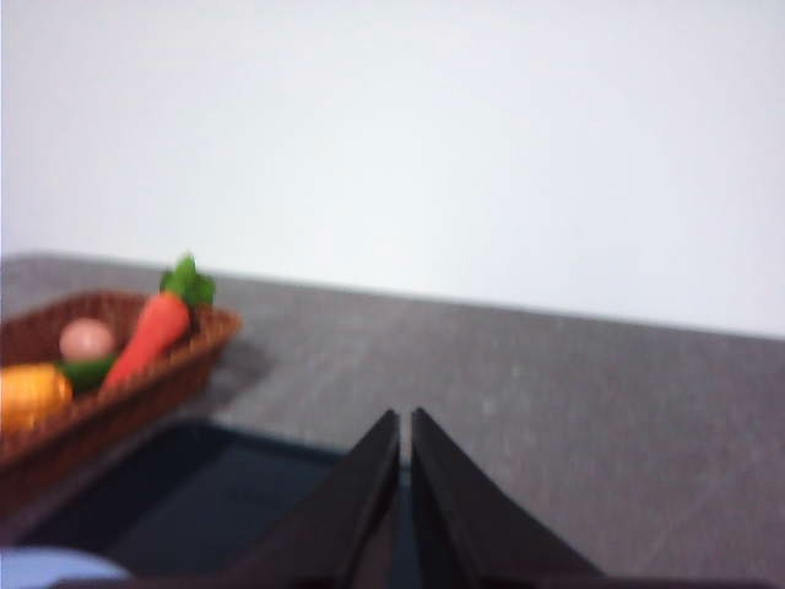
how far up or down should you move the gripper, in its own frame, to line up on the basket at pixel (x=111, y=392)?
Down: 13.3 cm
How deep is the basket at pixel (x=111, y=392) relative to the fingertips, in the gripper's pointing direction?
23.3 cm
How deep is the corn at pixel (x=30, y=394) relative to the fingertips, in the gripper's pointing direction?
25.0 cm
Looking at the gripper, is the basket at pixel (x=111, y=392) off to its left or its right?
Left
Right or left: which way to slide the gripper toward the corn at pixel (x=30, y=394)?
Left
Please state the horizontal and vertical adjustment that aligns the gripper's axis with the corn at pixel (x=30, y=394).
Left: 27.4 cm; down: 14.5 cm
